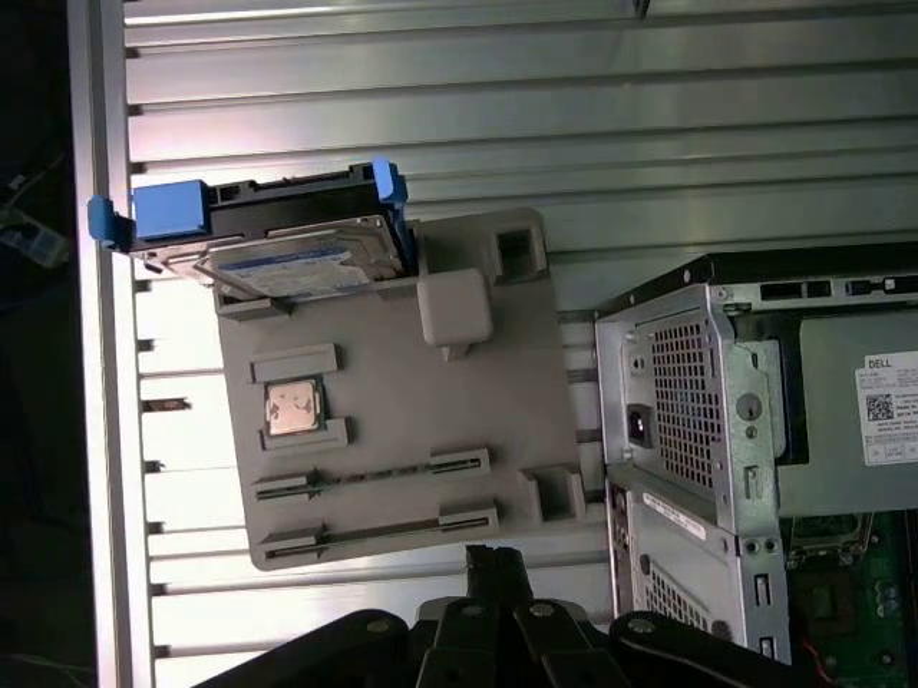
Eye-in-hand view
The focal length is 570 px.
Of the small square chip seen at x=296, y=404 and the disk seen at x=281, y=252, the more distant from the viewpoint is the small square chip.
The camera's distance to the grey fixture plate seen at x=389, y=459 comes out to 36.3 cm.
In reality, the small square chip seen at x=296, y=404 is 3.4 cm wide.
